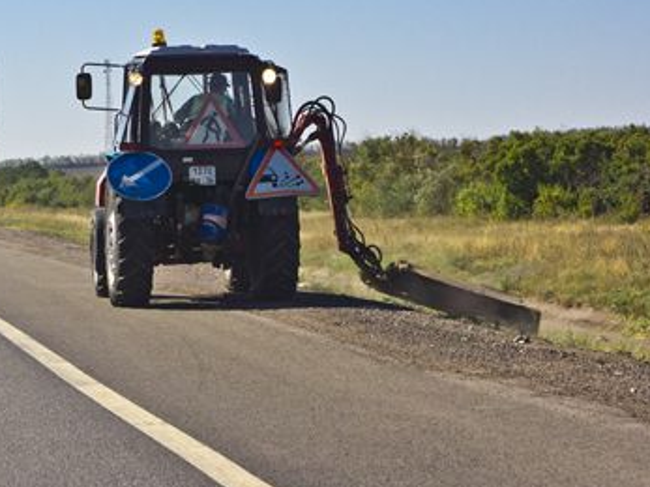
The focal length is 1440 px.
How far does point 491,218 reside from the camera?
44.0 m

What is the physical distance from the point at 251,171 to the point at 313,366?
518 centimetres

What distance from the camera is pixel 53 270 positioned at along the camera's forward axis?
22.8m

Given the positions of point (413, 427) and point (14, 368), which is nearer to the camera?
point (413, 427)

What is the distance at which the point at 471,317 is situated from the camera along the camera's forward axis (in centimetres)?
1537

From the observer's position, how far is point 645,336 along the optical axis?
761 inches

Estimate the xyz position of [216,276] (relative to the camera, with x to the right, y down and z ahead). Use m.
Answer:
(-1.68, 0.51, 22.16)

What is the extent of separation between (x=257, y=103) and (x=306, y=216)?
34.0m

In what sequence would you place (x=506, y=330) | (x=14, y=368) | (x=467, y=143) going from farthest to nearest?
1. (x=467, y=143)
2. (x=506, y=330)
3. (x=14, y=368)

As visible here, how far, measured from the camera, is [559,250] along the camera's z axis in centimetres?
2675

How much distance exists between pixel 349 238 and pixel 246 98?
6.56ft

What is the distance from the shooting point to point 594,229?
34615mm

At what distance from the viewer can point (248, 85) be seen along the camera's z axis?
1571cm

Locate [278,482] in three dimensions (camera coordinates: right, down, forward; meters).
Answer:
(-0.22, 1.10, 6.66)

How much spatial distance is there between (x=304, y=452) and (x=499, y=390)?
2.39 meters

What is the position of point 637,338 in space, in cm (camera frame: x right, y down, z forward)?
(415, 125, 1925)

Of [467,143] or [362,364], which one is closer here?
[362,364]

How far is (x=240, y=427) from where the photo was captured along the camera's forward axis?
8025mm

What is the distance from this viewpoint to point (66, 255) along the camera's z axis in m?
28.5

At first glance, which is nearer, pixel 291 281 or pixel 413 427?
pixel 413 427

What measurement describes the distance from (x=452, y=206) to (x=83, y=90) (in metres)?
35.1

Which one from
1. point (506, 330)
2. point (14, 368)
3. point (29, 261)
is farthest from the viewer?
point (29, 261)

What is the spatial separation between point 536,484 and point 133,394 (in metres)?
3.48
